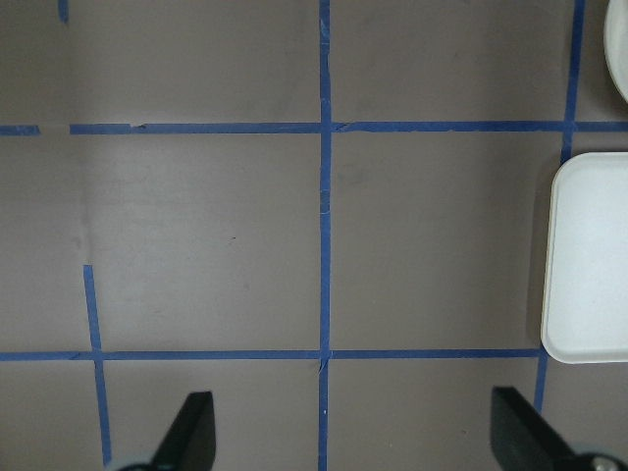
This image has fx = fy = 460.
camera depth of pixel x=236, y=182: 456 mm
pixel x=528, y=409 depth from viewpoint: 127 mm
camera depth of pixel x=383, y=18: 424 mm
